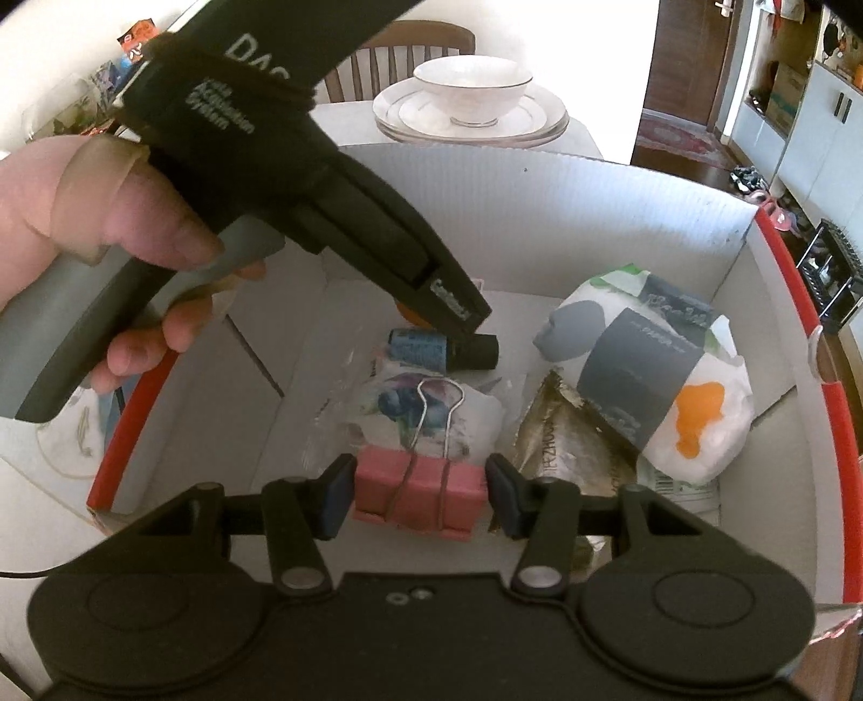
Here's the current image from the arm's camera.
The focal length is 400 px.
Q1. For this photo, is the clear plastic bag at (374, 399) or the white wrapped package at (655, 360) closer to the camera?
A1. the white wrapped package

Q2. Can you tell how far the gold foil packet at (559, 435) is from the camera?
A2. 17.8 centimetres

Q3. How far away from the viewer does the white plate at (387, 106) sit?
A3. 36.2 centimetres

